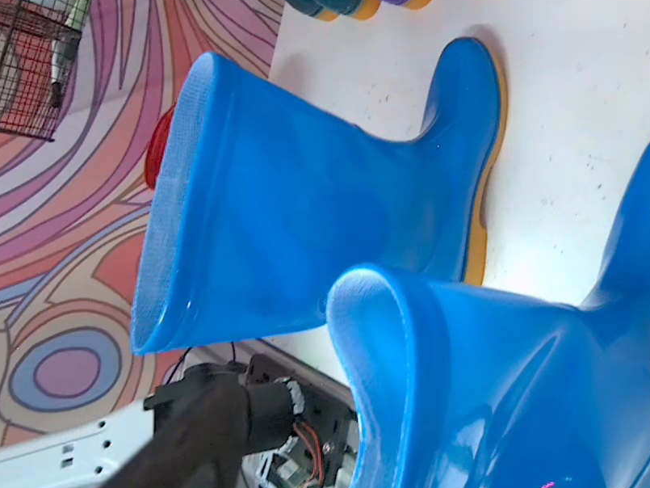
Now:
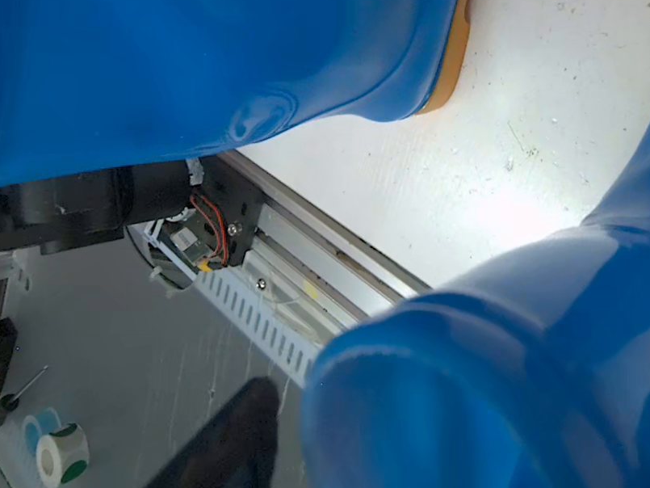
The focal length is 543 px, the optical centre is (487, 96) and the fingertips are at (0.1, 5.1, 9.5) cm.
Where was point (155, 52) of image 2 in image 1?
[276, 259]
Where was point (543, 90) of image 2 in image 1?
[543, 265]
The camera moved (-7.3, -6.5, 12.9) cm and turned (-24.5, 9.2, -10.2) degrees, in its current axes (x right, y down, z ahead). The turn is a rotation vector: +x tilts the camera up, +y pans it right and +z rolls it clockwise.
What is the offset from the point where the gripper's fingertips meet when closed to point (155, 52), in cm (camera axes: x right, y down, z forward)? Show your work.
Same point in image 1: (276, 259)
Lens distortion: small, but non-square pixels can throw off triangulation
Estimated depth ≈ 19.0 cm
Right of the camera = (x - centre x) · depth / focal length = (155 - 487) · 19.0 / 543 = -11.6 cm
Down from the camera = (y - centre y) · depth / focal length = (52 - 96) · 19.0 / 543 = -1.5 cm
From the fingertips = (right, down, depth) - fingertips = (-11.6, -1.5, 19.0) - (0.1, 5.1, 9.5) = (-11.7, -6.6, 9.5) cm
Between the fingers? no
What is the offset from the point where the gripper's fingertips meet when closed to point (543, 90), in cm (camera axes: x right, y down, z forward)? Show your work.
Same point in image 1: (543, 265)
Lens distortion: small
Without the rotation = (543, 265) rotated by (24.5, -9.2, 10.2) degrees = (445, 27)
Parallax in x = 445 - 543 = -98 px
Pixels from centre = 445 - 487 = -42 px
Depth = (focal length · move right - pixels from centre · move ahead) / parallax = (543 · (-7.3) - (-42) · 12.9) / (-98) = (-3963.9 - (-541.8)) / (-98) = -3422.1 / (-98) = 34.9 cm
Right of the camera = (x - centre x) · depth / focal length = (543 - 487) · 34.9 / 543 = 3.6 cm
Down from the camera = (y - centre y) · depth / focal length = (90 - 96) · 34.9 / 543 = -0.4 cm
From the fingertips = (right, down, depth) - fingertips = (3.6, -0.4, 34.9) - (0.1, 5.1, 9.5) = (3.5, -5.5, 25.4) cm
Between the fingers? no
